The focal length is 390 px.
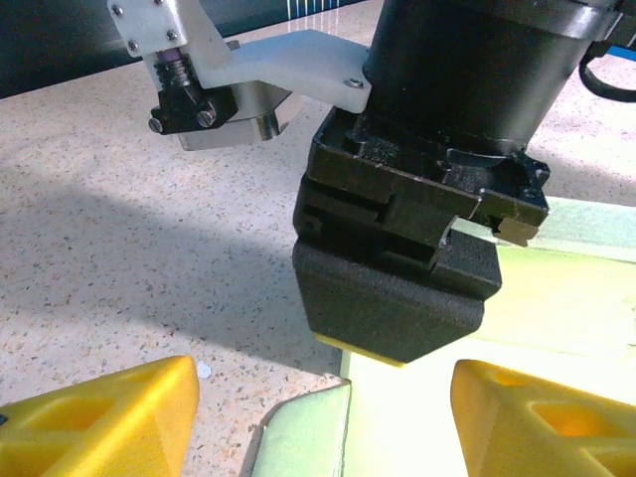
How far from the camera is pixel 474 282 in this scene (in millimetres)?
111

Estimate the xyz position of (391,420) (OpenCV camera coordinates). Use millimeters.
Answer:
(36, 91, 191)

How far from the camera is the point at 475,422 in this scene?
7.9 cm

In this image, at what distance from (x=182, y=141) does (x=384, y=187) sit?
0.265 feet

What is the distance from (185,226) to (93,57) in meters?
0.349

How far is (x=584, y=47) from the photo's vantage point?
0.093 meters

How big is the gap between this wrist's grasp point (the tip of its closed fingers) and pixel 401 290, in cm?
3.7

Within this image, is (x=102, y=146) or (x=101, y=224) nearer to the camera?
(x=101, y=224)

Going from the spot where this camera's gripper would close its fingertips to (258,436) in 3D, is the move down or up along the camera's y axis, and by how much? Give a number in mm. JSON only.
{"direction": "down", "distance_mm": 62}

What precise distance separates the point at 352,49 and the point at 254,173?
210mm

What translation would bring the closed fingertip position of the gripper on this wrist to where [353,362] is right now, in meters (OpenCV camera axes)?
(0.018, 0.034, 0.119)

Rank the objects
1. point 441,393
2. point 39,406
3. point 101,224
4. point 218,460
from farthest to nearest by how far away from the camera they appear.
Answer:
point 101,224, point 441,393, point 218,460, point 39,406

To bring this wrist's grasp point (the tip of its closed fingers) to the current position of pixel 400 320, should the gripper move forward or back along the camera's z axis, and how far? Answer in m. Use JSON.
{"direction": "forward", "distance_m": 0.027}

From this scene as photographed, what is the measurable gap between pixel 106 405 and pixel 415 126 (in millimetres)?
97

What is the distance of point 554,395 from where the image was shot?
7.0cm

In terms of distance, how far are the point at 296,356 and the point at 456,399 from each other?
13.5 centimetres

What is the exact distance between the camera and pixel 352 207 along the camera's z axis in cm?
10.4

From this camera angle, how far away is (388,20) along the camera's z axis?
104 millimetres

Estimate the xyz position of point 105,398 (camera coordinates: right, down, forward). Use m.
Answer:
(-0.039, 0.030, 0.070)

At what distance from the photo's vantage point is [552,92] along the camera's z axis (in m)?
0.099

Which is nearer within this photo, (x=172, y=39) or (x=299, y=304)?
(x=172, y=39)

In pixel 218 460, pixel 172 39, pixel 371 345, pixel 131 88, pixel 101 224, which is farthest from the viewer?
pixel 131 88

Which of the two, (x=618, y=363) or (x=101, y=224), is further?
(x=101, y=224)

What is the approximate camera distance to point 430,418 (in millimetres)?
192

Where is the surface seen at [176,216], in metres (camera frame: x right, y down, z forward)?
(-0.107, -0.016, 0.293)

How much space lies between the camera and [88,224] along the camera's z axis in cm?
28.5

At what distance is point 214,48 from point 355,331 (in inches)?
3.92
